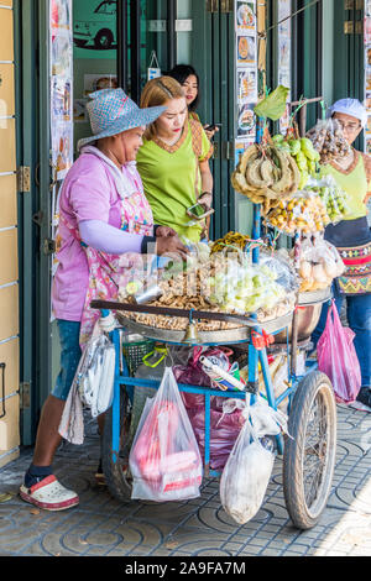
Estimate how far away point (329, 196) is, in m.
4.355
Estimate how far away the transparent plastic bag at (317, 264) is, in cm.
419.9
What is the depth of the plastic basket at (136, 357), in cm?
391.4
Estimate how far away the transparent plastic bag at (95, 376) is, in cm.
364.1
